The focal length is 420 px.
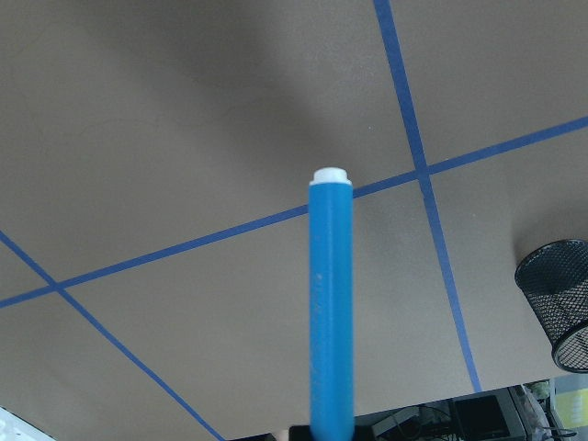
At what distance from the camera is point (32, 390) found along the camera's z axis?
612mm

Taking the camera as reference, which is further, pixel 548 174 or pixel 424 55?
pixel 548 174

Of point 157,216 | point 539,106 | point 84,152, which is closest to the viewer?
point 539,106

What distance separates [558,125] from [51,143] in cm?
41.9

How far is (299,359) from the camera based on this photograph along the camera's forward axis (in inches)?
21.98

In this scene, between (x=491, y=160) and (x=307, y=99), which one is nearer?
(x=307, y=99)

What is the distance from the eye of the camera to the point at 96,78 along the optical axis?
0.320 meters

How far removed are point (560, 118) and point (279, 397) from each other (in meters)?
0.501

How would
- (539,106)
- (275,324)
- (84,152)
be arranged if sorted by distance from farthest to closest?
1. (275,324)
2. (84,152)
3. (539,106)

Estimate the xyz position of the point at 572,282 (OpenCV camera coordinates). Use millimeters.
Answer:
(269, 61, 408)

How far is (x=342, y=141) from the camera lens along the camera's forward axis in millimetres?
354

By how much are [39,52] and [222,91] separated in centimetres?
13.4

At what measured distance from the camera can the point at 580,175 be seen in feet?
1.234

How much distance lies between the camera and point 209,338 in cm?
52.8

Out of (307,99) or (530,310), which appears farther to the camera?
(530,310)

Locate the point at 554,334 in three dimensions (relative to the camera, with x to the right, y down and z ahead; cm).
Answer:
(24.2, 10.8, 39.3)

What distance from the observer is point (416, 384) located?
0.599 metres

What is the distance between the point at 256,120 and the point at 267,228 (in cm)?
11.4

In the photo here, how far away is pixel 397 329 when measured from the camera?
518mm

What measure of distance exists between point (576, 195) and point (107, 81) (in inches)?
16.38

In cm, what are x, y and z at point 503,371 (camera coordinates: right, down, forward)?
(28.6, 20.9, 57.8)

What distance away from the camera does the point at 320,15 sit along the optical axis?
0.293 meters

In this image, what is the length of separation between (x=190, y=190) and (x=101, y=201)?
0.085 meters
